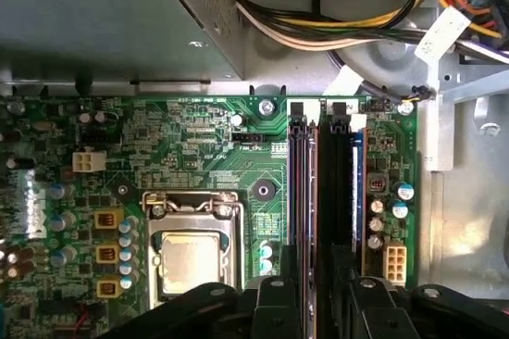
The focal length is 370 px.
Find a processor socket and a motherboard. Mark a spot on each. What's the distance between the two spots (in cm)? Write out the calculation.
Processor socket: at (195, 227), depth ~ 19.0 cm
Motherboard: at (131, 201), depth ~ 19.3 cm
Gap across the image ~ 3.7 cm
Depth gap = 19.3 - 19.0 = 0.3 cm
Total distance = sqrt(gap across the image**2 + depth gap**2) = sqrt(3.7**2 + 0.3**2) = 3.7 cm
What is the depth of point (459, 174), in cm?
20.8
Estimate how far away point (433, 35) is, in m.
0.16
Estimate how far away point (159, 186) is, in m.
0.19
